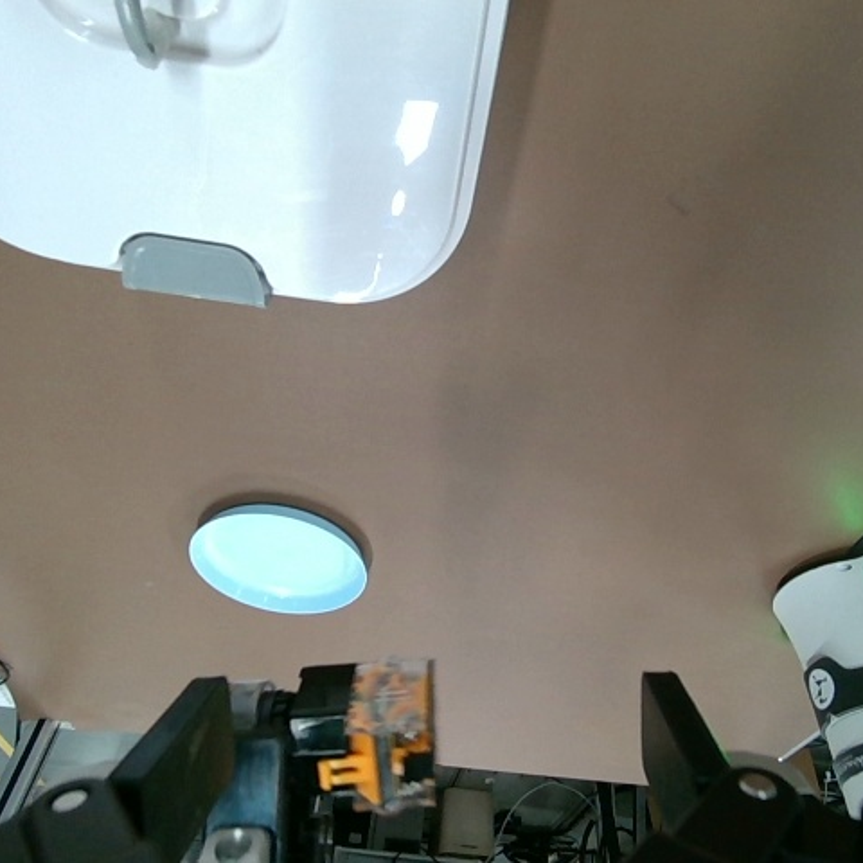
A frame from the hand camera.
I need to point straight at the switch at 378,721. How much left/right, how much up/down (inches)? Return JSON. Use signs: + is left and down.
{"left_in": 0.7, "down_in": 0.8}

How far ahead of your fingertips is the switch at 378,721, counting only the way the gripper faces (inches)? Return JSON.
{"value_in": 0.9}

